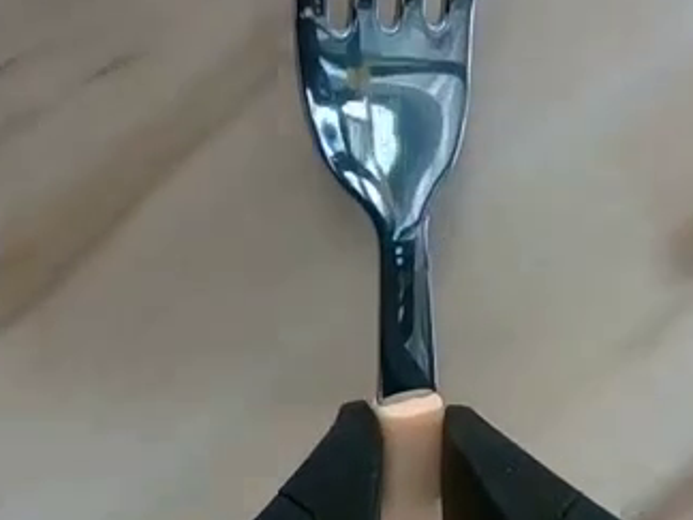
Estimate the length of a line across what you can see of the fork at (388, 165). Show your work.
Actual size ≈ 5.4 cm
Endpoints: (388, 24), (388, 396)
Apparent size = 396 - 24 = 372 px
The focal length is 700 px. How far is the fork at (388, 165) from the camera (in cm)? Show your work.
Distance = focal length * actual size / apparent size = 700 * 5.4 / 372 = 10.2 cm
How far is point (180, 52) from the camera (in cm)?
9.0
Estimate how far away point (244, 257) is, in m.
0.104
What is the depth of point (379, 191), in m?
0.101
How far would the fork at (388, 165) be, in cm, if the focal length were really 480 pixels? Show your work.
Distance = focal length * actual size / apparent size = 480 * 5.4 / 372 = 7.0 cm
